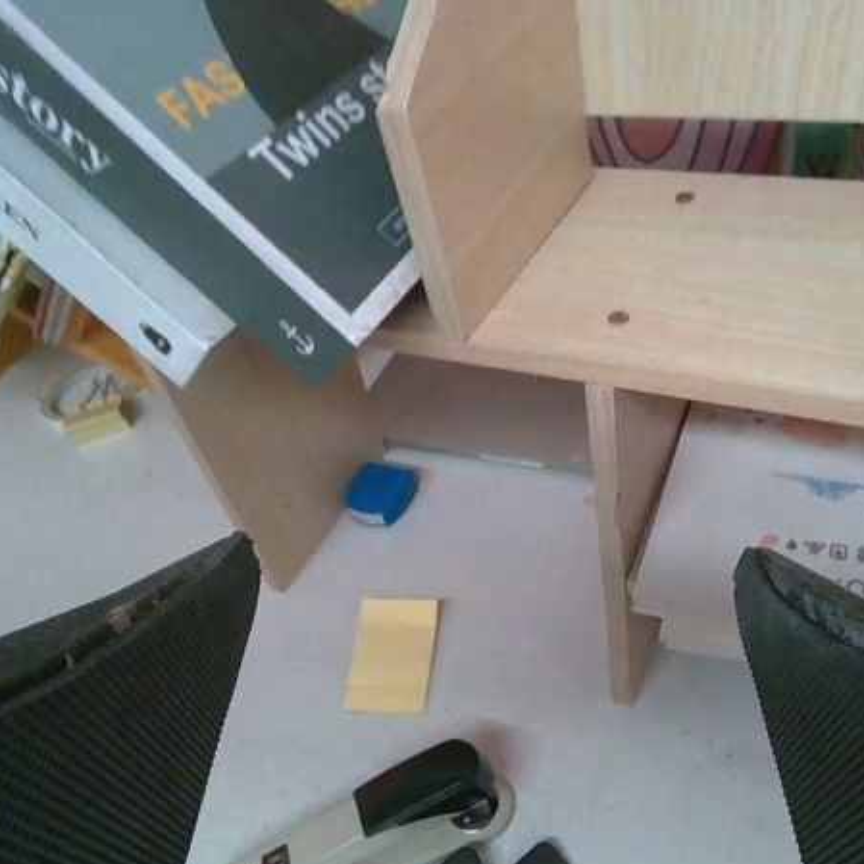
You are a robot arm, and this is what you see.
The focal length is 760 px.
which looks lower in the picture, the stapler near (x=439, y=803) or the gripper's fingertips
the stapler near (x=439, y=803)
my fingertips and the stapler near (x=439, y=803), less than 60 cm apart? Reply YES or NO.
YES
